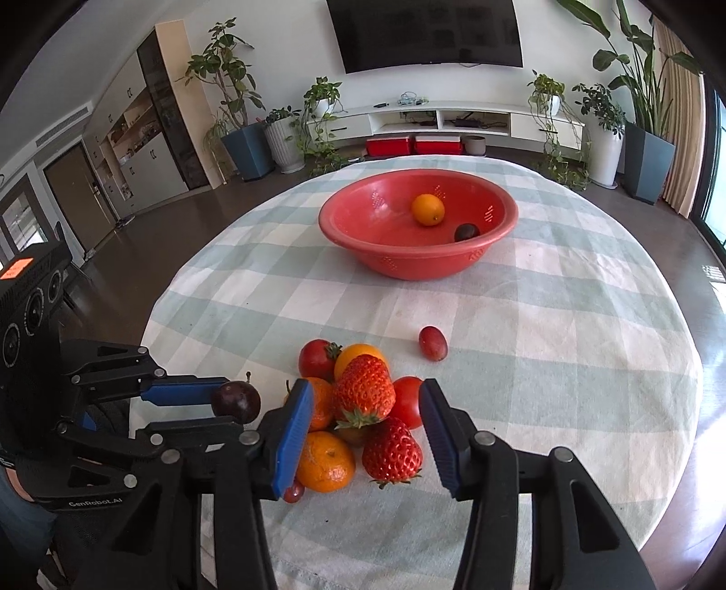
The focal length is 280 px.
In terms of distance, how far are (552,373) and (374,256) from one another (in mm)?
169

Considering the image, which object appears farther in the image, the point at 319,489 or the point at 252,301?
the point at 252,301

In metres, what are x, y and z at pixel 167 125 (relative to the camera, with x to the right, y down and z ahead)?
(-2.264, -2.195, 2.025)

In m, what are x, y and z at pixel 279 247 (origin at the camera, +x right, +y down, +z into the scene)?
(-0.111, -0.091, 0.349)

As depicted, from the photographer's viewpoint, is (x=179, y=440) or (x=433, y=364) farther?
(x=433, y=364)

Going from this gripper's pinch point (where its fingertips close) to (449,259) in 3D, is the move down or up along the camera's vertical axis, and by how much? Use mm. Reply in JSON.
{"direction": "up", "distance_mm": 81}

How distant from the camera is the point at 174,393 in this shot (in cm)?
13.6

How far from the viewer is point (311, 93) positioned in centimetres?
161.2

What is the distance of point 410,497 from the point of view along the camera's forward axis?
5.44 inches

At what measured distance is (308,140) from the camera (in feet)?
6.163

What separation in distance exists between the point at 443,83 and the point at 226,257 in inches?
84.19

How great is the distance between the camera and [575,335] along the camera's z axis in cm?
18.1

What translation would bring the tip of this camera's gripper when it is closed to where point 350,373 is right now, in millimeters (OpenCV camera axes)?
(-8, -5, 20)

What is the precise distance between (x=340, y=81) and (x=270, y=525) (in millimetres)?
2532

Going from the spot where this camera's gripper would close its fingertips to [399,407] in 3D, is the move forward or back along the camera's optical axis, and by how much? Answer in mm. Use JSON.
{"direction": "forward", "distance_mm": 26}

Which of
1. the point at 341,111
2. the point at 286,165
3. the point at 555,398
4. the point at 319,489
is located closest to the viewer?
the point at 319,489

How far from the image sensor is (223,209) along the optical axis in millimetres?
1991

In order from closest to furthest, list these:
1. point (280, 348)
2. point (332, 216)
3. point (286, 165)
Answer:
point (280, 348) < point (332, 216) < point (286, 165)

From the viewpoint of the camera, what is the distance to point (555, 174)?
127.0 centimetres

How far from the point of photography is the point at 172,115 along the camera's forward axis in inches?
75.61

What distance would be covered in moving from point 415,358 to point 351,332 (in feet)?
0.193

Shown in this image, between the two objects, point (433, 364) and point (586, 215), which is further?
point (586, 215)

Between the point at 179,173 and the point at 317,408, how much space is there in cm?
373.1

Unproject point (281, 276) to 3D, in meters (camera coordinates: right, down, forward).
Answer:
(-0.093, -0.045, 0.306)

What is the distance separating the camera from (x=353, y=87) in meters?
1.682

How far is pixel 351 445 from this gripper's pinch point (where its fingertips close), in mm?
52

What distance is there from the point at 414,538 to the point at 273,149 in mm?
2541
